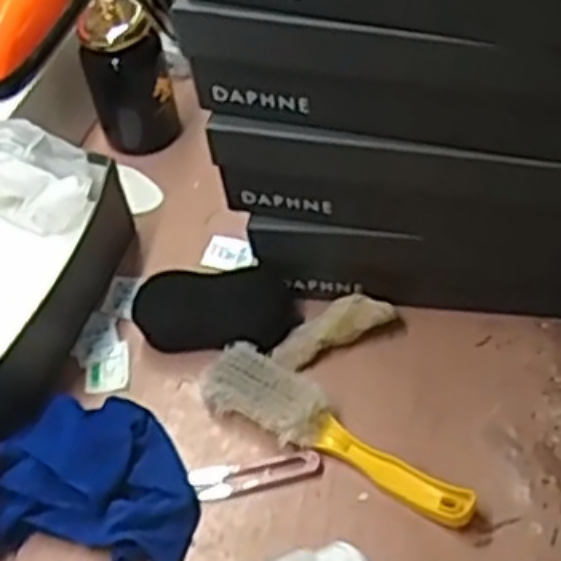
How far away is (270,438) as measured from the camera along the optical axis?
750 mm

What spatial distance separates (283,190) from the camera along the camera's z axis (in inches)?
28.82

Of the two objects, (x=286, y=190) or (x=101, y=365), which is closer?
(x=286, y=190)

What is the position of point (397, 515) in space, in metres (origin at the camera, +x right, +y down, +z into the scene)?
(0.085, 0.169, 0.701)

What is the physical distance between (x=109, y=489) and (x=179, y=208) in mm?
295

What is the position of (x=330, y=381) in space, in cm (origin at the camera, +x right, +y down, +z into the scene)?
(3.9, 7.8, 75.5)

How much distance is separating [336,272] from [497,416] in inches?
6.90

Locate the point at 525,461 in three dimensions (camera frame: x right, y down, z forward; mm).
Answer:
(181, 133, 706)

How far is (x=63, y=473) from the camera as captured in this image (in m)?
0.703

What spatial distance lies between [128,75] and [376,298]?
1.036 ft

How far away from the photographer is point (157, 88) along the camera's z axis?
2.985ft

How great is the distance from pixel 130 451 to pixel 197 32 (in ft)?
1.009

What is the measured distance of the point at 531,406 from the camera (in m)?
0.733

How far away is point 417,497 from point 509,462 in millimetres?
72

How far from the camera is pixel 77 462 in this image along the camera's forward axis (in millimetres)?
710

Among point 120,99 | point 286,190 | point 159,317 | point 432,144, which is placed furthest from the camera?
point 120,99

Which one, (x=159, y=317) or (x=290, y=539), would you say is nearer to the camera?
(x=290, y=539)

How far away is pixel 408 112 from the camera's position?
633 mm

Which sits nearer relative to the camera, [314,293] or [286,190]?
[286,190]

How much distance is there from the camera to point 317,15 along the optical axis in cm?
60.1

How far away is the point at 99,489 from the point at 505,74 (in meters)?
0.406

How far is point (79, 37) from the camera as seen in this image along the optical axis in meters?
0.874

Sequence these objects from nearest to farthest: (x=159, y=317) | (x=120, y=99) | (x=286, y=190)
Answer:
(x=286, y=190)
(x=159, y=317)
(x=120, y=99)
